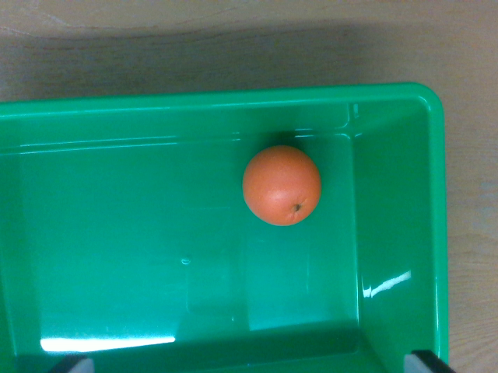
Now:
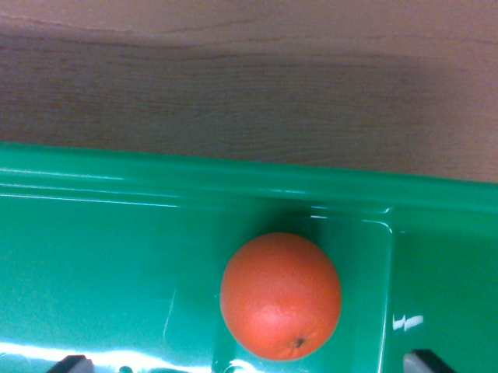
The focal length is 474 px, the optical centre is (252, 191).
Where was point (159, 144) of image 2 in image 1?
hidden
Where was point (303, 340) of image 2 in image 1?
[299, 206]
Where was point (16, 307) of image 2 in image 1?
[106, 223]
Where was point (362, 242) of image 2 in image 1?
[331, 149]
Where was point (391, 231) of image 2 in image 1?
[349, 138]
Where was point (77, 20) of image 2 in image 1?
[119, 23]
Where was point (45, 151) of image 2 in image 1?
[141, 96]
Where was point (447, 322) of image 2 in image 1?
[387, 182]
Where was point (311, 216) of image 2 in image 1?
[295, 136]
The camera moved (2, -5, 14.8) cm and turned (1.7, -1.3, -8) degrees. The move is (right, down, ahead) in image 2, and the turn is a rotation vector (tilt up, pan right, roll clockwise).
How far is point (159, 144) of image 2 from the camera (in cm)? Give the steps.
Match in image 1: hidden, so can't triangulate
Depth by eye: about 31.3 cm
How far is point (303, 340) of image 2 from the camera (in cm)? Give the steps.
Match in image 1: (299, 206)
Lens distortion: small
Corrected for the turn = (299, 206) rotated by (-1.7, 1.3, 8) degrees = (306, 227)
Disparity in y = 227 - 340 = -113 px
Pixels from centre = 227 - 191 = 36 px
Depth = (focal length * move down - pixels from centre * move ahead) / disparity = (474 * (-5) - 36 * 14.8) / (-113) = (-2370 - 532.8) / (-113) = -2902.8 / (-113) = 25.7 cm
